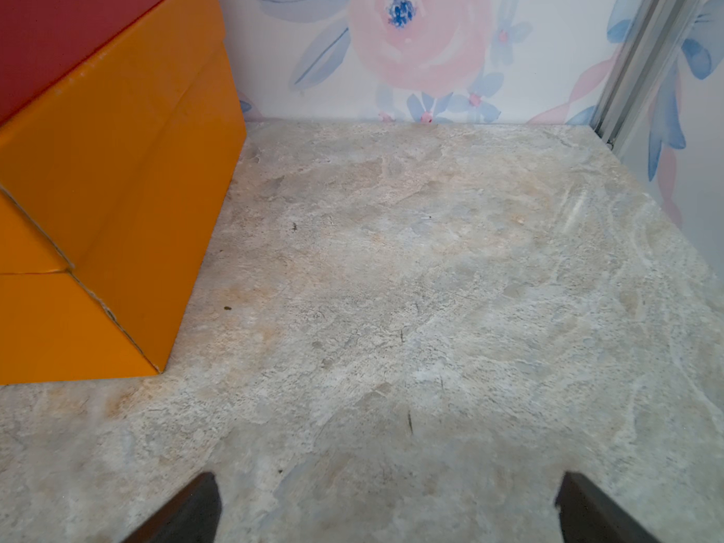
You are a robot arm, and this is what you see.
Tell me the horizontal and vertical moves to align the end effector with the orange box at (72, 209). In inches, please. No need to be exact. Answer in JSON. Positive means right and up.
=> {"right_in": -5, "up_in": 2}
